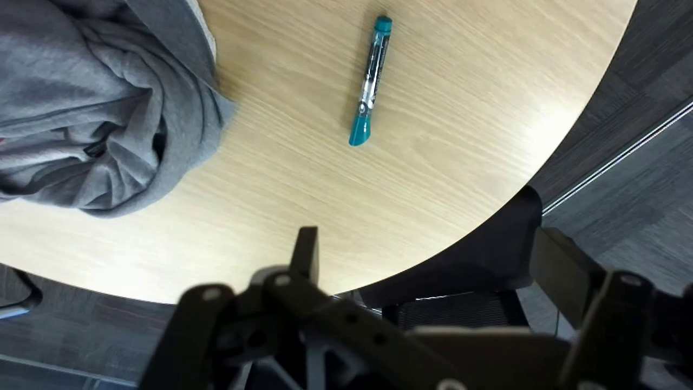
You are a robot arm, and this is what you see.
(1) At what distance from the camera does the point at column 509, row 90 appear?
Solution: It's 40.4 centimetres away.
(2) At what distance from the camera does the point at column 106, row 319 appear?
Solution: It's 216.7 centimetres away.
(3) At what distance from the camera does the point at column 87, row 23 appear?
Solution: It's 31.8 centimetres away.
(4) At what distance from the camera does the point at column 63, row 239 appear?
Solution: It's 54.9 centimetres away.
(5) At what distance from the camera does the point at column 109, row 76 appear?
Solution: It's 31.0 centimetres away.
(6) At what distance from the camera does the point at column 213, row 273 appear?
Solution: It's 61.1 centimetres away.
